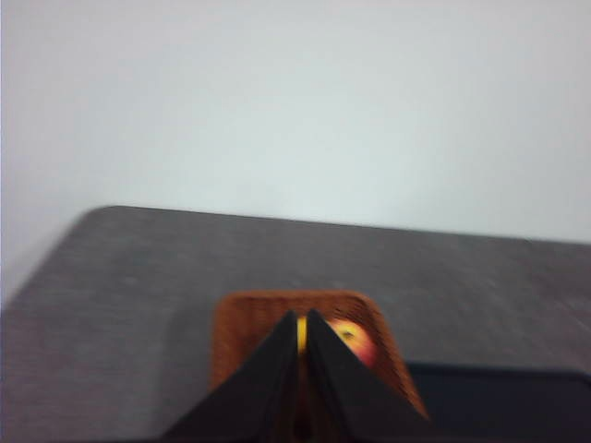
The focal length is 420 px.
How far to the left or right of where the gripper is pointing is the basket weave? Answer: left: 6.8cm
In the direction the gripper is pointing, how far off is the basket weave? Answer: 32.8cm
